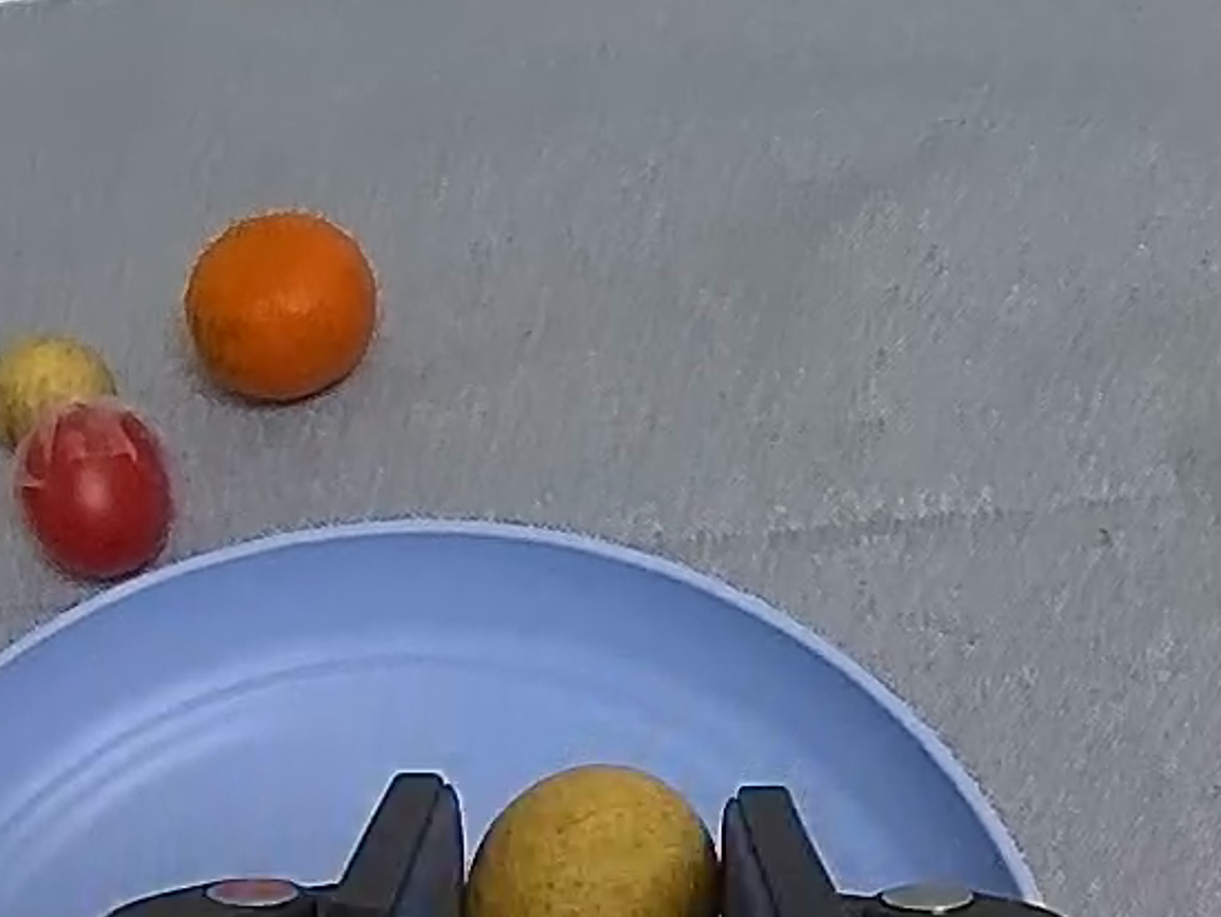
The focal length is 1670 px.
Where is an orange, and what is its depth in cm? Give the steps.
Location: (283, 291)
Edges: (190, 325), (373, 288)
Apparent size = √((373 − 190)² + (325 − 288)²) = 187 px
Real size ≈ 3.8 cm
Depth = focal length × real size ÷ apparent size = 1670 × 3.8 ÷ 187 = 33.9 cm
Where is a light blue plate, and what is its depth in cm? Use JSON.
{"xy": [209, 722], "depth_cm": 27.7}
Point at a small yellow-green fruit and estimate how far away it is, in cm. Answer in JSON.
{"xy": [36, 371], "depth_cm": 32.6}
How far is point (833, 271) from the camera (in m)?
0.348
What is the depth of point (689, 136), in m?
0.381
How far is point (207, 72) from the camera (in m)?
0.412
